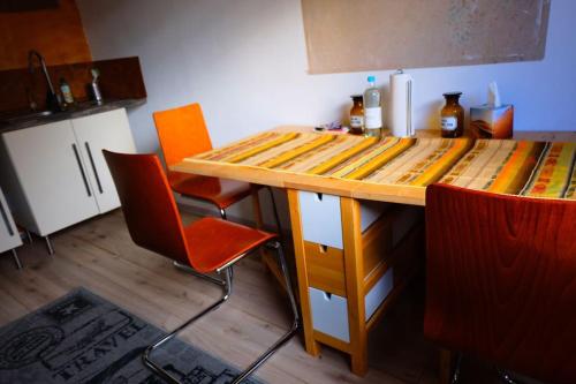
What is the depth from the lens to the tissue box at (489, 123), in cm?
138.5
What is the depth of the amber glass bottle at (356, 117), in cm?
169.4
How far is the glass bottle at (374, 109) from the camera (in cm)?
162.8
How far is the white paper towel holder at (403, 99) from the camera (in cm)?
156.5
